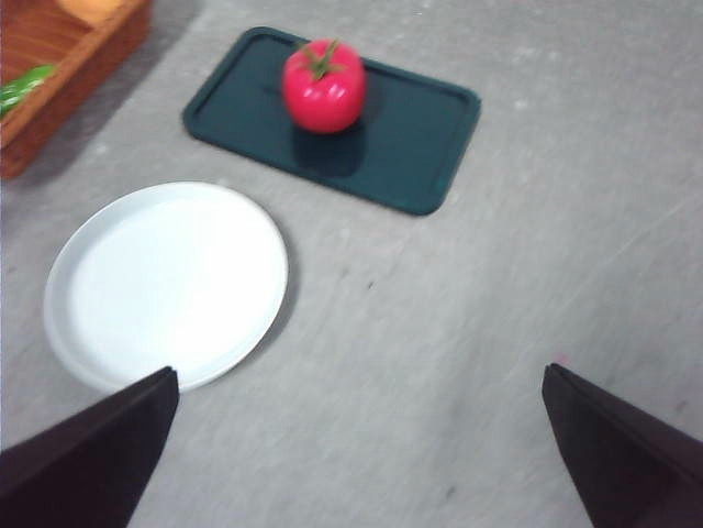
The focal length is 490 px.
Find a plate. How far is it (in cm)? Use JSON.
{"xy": [171, 279], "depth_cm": 40.7}
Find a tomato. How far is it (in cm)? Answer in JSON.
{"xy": [323, 74], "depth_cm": 42.7}
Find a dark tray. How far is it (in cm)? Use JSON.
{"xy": [397, 158], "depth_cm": 46.7}
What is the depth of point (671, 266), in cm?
42.1
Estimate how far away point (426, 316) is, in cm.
40.0
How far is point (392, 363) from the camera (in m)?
0.381
